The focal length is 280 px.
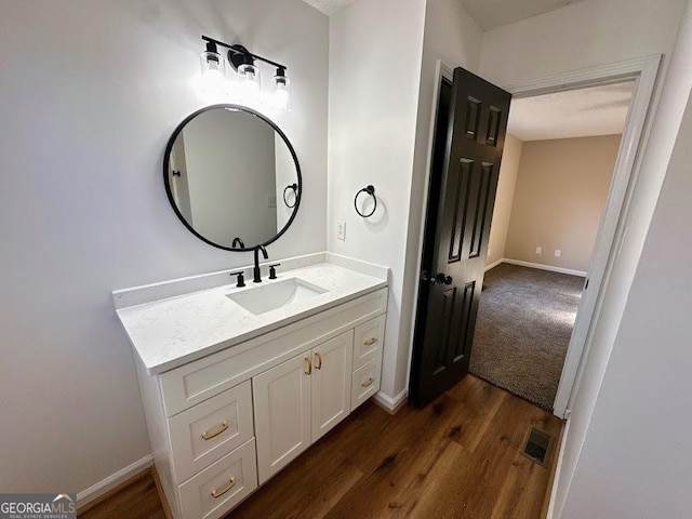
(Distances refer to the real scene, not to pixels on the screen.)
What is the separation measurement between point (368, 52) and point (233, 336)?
63.8 inches

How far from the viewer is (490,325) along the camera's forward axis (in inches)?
117

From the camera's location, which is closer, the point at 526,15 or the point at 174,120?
the point at 174,120

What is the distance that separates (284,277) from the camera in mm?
1688

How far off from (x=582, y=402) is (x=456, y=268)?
85 centimetres

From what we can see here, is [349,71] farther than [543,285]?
No

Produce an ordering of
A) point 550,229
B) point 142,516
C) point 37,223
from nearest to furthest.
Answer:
point 37,223, point 142,516, point 550,229

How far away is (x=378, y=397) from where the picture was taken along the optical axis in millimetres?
1889

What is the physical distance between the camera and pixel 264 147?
1568 millimetres

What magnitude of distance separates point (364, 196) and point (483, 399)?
5.33 ft

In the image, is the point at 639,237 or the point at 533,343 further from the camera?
the point at 533,343

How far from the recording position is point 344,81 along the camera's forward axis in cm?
170

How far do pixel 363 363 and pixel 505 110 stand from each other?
69.2 inches

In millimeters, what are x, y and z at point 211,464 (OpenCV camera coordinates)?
(-507, 771, 1058)

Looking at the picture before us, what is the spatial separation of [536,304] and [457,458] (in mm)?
2814

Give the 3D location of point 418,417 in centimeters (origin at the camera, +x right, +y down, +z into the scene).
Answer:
(47, 101, 179)

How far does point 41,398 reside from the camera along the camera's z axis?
3.65 feet

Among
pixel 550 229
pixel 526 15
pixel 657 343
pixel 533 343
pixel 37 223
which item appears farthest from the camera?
pixel 550 229

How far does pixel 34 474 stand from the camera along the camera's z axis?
114cm

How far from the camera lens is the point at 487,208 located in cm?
188

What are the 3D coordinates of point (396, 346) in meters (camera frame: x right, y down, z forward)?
(0.31, 0.54, 1.74)

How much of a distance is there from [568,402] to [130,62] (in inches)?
113

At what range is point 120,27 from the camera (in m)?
1.08
